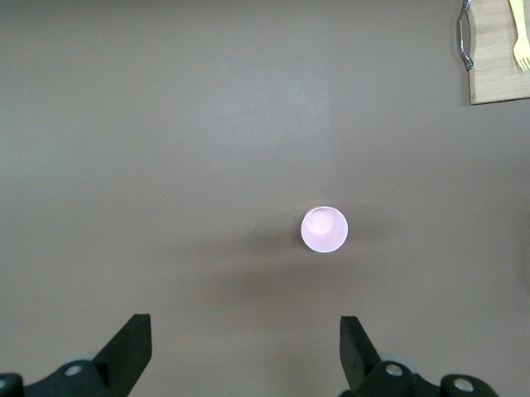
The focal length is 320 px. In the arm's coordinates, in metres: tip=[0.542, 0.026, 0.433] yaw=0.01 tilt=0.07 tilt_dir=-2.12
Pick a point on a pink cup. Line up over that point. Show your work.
Pink cup: at (325, 227)
Spot straight below the gripper: (271, 200)
Gap right in the picture ≈ 0.098 m
Gap up in the picture ≈ -0.051 m
Picture right, in the arm's axes = (cos(yaw), sin(yaw)) = (cos(0.01), sin(0.01)) = (1.000, 0.010)
Picture up, in the arm's axes = (-sin(yaw), cos(yaw)) = (-0.010, 1.000)
Move = gap right × picture right + gap up × picture up = 0.098 × (1.000, 0.010) + (-0.051) × (-0.010, 1.000) = (0.099, -0.050) m
Goal = tip + move = (0.542, 0.026) + (0.099, -0.050) = (0.641, -0.024) m
Length of the move = √(0.099² + (-0.050)²) = 0.111 m
Lined up before moving (within 0.02 m)? 0.111 ≥ 0.02, so no
